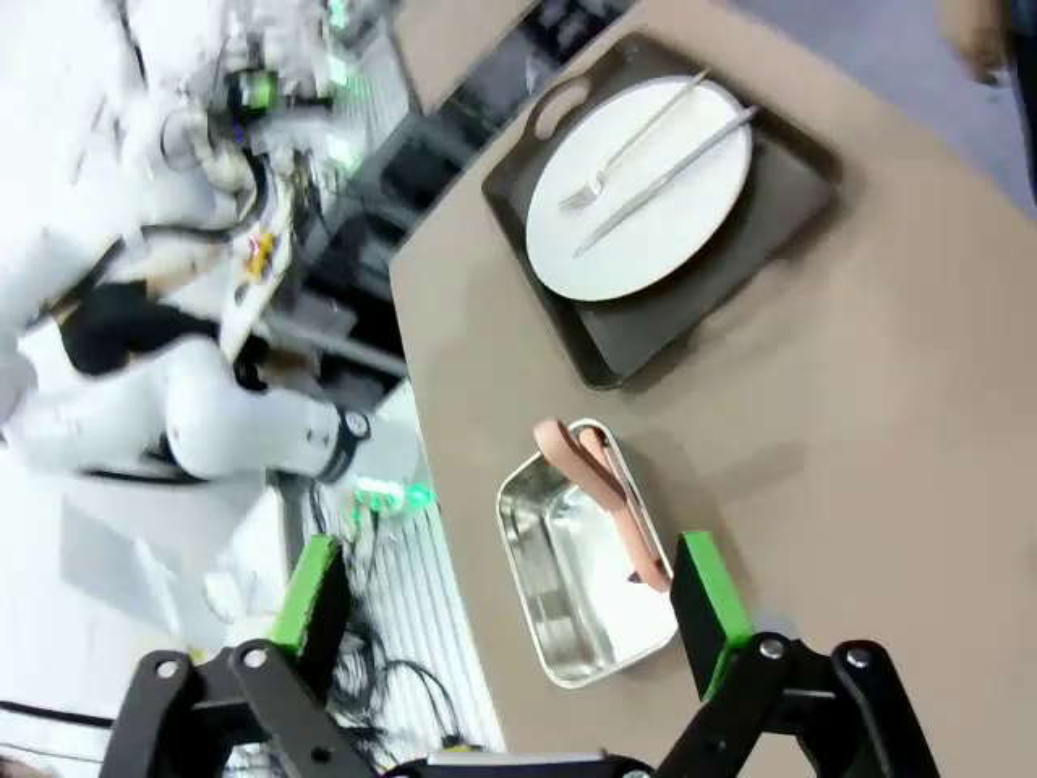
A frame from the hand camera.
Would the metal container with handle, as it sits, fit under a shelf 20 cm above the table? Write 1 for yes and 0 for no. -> 1
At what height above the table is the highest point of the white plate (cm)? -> Its top is 2.3 cm up.
